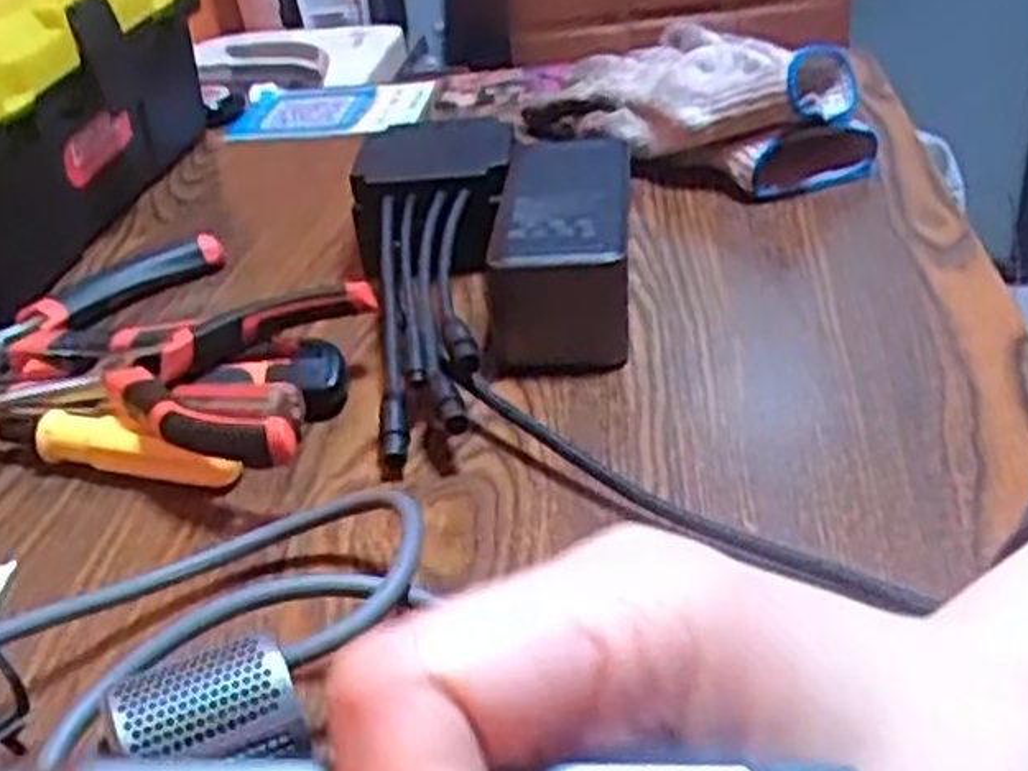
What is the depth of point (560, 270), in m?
0.464
